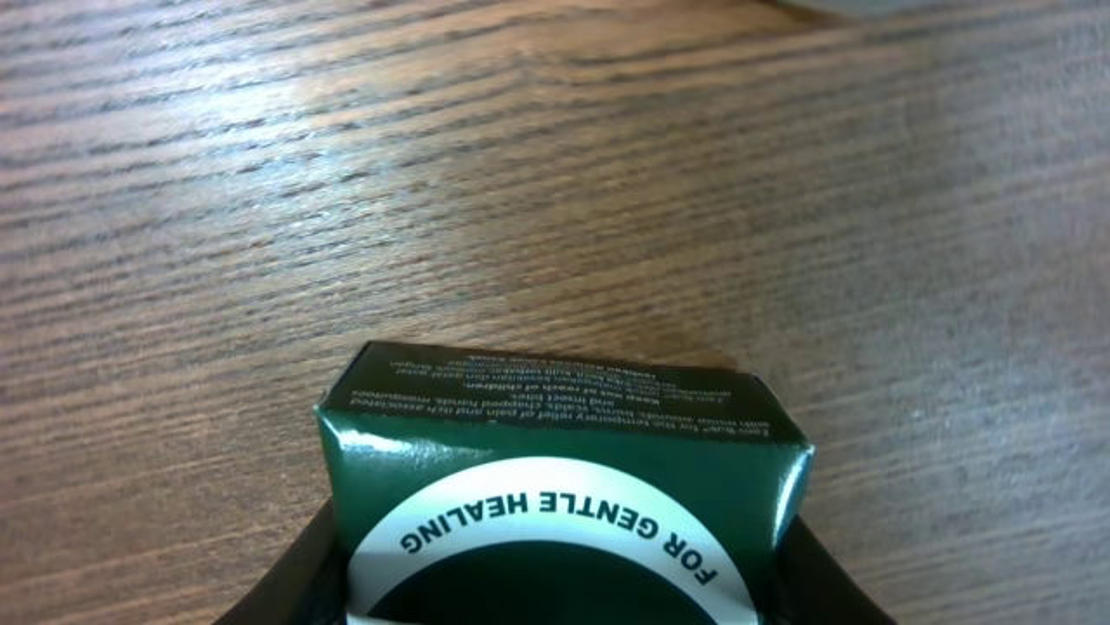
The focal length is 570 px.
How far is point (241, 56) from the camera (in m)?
0.080
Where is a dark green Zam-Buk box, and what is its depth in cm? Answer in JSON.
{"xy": [568, 488], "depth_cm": 6.7}
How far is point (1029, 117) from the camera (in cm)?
8.5
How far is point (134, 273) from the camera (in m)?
0.089
